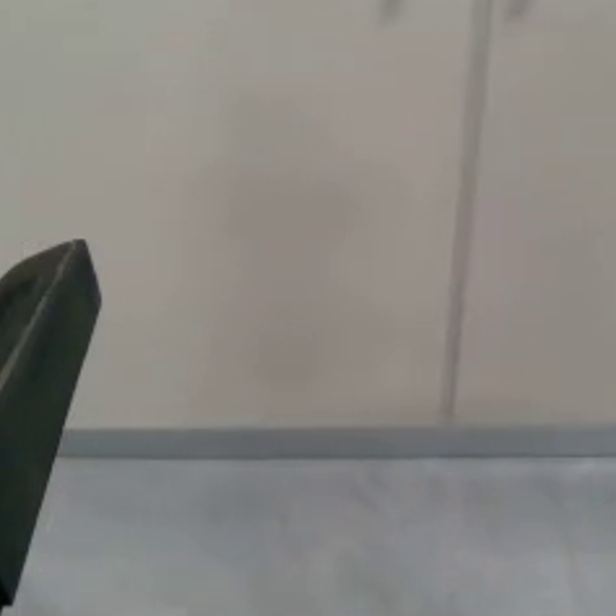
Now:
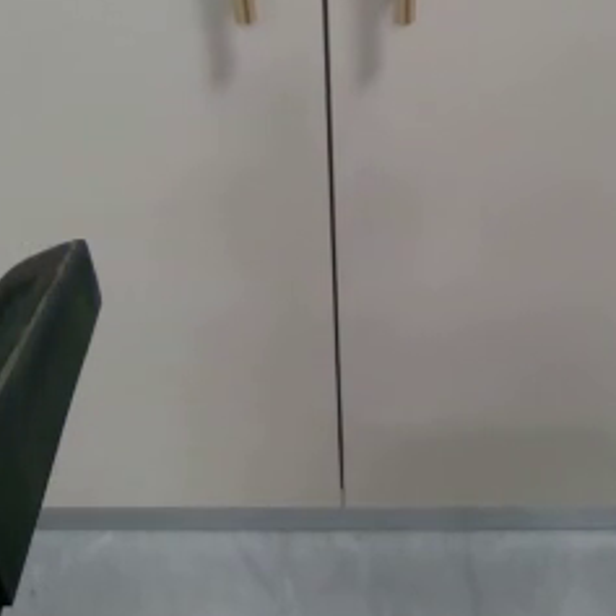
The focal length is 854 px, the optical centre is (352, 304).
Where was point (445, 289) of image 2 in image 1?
[563, 209]
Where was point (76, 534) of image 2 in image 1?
[189, 459]
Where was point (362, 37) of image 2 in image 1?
out of view
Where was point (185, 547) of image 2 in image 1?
[291, 470]
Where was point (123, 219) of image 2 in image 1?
[293, 141]
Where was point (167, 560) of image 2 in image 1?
[276, 481]
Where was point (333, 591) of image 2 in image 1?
[430, 506]
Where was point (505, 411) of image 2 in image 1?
[603, 327]
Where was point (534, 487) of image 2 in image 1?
out of view
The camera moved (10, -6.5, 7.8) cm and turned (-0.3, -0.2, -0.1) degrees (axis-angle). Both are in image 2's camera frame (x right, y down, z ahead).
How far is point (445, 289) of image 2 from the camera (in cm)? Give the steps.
Match in image 1: (563, 209)
Lens distortion: small
With the camera's turn undone = (563, 209) rotated by (0.3, 0.2, 0.1) degrees = (566, 205)
Parallax in x = 566 - 445 = 121 px
Pixels from centre = 566 - 352 = 214 px
Depth = (focal length · move right - pixels from centre · move ahead) / parallax = (854 · 10 - 214 · 7.8) / 121 = (8540 - 1669.2) / 121 = 6870.8 / 121 = 56.8 cm
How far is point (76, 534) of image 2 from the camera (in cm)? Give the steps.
Match in image 1: (189, 459)
Lens distortion: small
With the camera's turn undone = (189, 459) rotated by (0.3, 0.2, 0.1) degrees = (192, 454)
Parallax in x = 192 - 76 = 116 px
Pixels from centre = 192 - 352 = -160 px
Depth = (focal length · move right - pixels from centre · move ahead) / parallax = (854 · 10 - (-160) · 7.8) / 116 = (8540 - (-1248)) / 116 = 9788 / 116 = 84.4 cm
